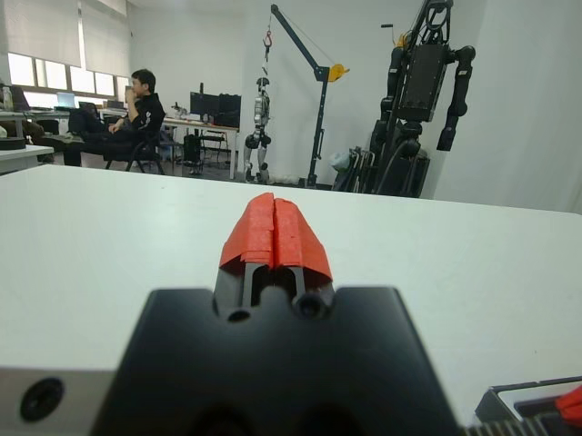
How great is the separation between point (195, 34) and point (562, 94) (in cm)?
368.5

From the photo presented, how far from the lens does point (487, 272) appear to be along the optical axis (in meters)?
0.346

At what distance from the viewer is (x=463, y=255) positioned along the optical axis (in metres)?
0.391

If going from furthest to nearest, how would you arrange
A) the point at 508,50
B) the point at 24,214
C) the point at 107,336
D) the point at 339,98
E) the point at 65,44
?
the point at 65,44
the point at 339,98
the point at 508,50
the point at 24,214
the point at 107,336

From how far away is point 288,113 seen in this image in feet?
8.340

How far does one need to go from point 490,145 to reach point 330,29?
1580 millimetres

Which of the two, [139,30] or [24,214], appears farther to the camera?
[139,30]

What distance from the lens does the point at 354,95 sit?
246.6 cm

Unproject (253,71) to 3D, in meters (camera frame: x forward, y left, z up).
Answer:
(2.466, 0.184, 1.417)

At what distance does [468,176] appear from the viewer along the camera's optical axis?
6.219 feet

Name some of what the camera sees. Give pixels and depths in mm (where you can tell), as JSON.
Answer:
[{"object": "small crane", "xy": [322, 73], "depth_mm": 2063}, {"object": "person", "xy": [136, 100]}]

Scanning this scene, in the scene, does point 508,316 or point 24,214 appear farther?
point 24,214

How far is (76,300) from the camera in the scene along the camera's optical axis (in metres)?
0.212

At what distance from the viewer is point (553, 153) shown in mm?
1628

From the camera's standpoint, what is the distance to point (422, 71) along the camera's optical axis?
1.242 m

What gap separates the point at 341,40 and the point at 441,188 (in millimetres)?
1511

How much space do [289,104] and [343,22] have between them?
779 millimetres

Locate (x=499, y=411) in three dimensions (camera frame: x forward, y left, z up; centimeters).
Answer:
(14.0, -12.0, -9.7)
